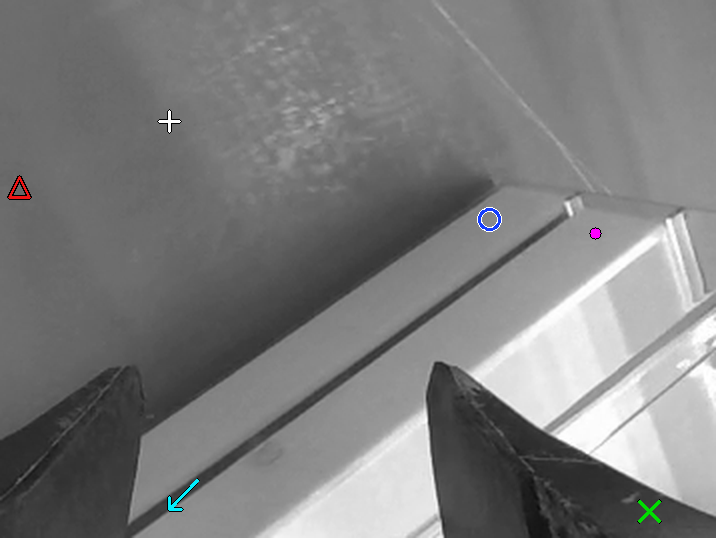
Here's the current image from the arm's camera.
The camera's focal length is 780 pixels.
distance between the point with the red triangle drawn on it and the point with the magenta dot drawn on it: 0.157 m
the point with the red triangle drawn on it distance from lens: 0.189 m
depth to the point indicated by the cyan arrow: 0.193 m
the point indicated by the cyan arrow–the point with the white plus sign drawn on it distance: 0.101 m
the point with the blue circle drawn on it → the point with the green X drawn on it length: 0.169 m
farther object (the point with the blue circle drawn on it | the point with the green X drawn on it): The point with the blue circle drawn on it
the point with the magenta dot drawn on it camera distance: 0.229 m
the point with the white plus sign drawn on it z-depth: 0.204 m
